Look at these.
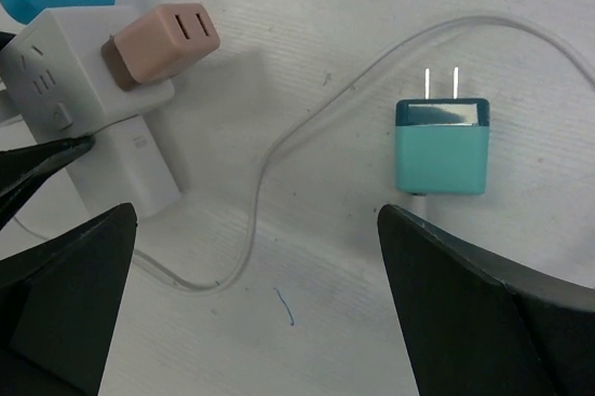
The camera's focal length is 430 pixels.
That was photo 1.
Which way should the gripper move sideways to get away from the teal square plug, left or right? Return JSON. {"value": "left"}
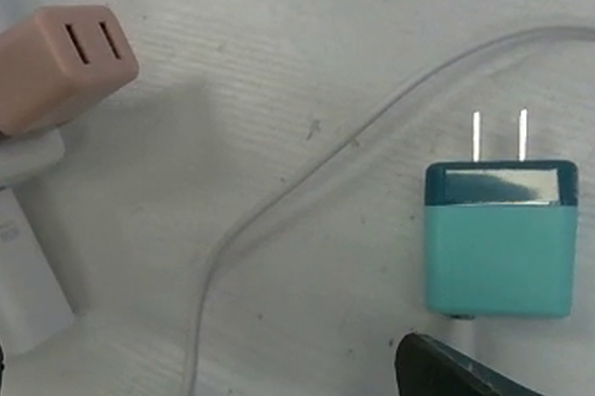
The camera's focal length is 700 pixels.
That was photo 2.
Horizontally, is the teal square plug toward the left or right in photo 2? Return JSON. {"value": "right"}
